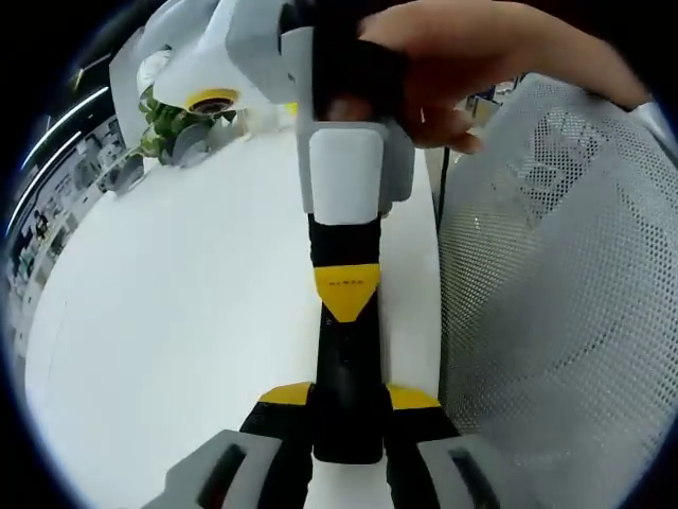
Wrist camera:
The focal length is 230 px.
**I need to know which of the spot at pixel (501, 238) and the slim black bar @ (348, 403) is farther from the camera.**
The spot at pixel (501, 238) is more distant.

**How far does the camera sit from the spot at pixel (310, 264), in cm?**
It's 17.9 cm away.

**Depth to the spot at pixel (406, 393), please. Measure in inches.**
3.4 in or so.

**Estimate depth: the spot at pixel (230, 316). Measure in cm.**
Its depth is about 15.1 cm.

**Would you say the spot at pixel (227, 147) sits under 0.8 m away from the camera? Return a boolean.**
true

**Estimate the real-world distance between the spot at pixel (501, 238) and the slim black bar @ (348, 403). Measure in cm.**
Roughly 14.3 cm in a straight line.

